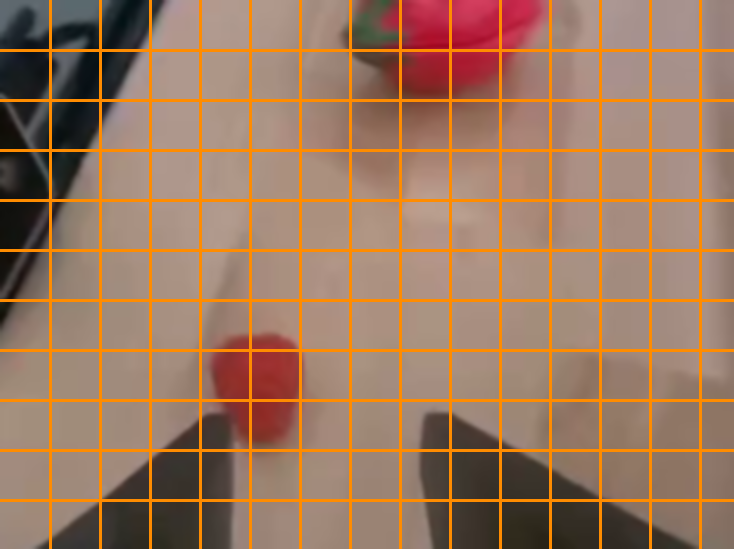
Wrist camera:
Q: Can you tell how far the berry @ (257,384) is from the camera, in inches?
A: 6.9 inches
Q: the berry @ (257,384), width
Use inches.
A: 0.8 inches
